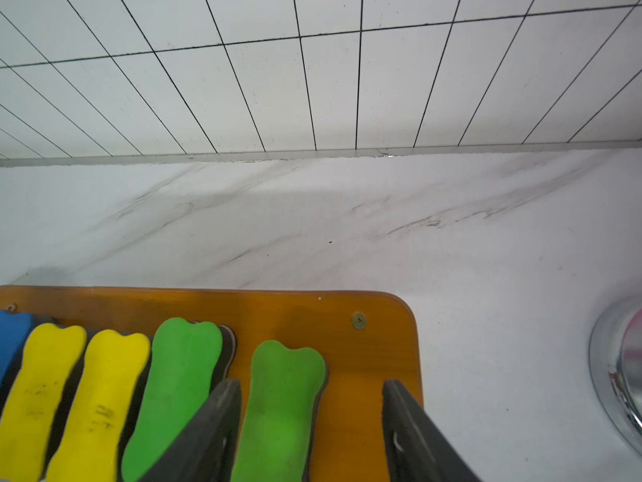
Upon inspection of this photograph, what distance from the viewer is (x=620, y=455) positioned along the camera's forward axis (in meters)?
0.235

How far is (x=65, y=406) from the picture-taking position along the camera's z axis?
13.8 centimetres

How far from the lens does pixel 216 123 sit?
14.33 inches

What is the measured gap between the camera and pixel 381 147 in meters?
0.388

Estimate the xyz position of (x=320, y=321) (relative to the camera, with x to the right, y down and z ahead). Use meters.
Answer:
(-0.001, 0.043, 0.155)

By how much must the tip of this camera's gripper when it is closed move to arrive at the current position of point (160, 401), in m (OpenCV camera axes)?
(-0.077, 0.024, 0.036)

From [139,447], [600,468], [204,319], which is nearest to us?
[139,447]

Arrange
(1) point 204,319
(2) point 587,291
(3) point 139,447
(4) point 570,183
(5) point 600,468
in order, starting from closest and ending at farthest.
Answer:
(3) point 139,447 < (1) point 204,319 < (5) point 600,468 < (2) point 587,291 < (4) point 570,183

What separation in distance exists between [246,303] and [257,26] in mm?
250

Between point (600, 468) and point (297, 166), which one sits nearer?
point (600, 468)

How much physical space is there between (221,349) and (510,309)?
285 mm

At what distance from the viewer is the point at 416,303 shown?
11.55 inches

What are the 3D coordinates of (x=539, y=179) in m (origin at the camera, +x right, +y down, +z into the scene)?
(0.259, -0.068, 0.332)

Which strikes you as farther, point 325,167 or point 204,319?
point 325,167

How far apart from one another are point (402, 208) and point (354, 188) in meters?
0.065

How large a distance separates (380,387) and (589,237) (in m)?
0.312

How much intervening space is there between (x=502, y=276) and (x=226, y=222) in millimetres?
329

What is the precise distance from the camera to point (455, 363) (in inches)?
10.63

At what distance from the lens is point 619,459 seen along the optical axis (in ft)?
0.769

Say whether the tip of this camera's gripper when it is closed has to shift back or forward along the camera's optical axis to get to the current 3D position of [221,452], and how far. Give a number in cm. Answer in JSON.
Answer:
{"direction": "back", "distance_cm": 1.8}

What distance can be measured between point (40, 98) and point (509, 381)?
24.57 inches

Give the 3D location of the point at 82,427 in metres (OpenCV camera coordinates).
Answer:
(-0.120, 0.088, 0.130)

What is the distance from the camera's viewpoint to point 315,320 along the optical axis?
0.509 feet

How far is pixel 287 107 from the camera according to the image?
13.42 inches

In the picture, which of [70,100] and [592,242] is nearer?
[592,242]

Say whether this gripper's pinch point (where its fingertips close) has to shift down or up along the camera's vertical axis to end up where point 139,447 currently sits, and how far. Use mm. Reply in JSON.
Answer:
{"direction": "down", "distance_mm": 42}

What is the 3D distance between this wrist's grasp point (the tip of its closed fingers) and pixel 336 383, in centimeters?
5.3
